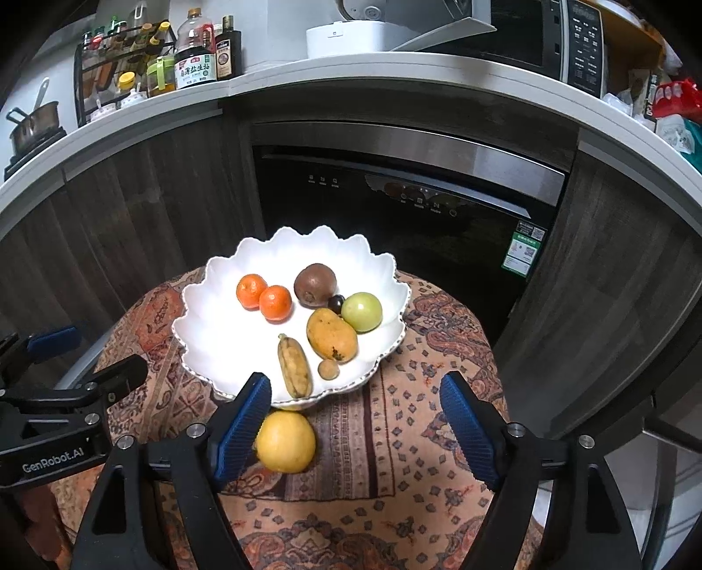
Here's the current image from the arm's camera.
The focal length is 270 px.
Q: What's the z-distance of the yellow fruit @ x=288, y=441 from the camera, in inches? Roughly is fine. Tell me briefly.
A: The yellow fruit @ x=288, y=441 is at a depth of 8 in.
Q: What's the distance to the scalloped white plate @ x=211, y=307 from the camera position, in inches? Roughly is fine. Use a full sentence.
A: The scalloped white plate @ x=211, y=307 lies at roughly 13 in from the camera.
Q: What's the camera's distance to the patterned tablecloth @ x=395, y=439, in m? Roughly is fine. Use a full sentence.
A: The estimated depth of the patterned tablecloth @ x=395, y=439 from the camera is 0.25 m.
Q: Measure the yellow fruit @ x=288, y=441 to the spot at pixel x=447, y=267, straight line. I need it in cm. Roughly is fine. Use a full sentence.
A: Taking depth into account, the yellow fruit @ x=288, y=441 and the spot at pixel x=447, y=267 are 37 cm apart.
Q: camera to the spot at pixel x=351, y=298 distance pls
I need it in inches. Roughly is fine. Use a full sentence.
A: The distance between the lens and the spot at pixel x=351, y=298 is 13 in.
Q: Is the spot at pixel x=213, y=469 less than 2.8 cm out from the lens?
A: No.
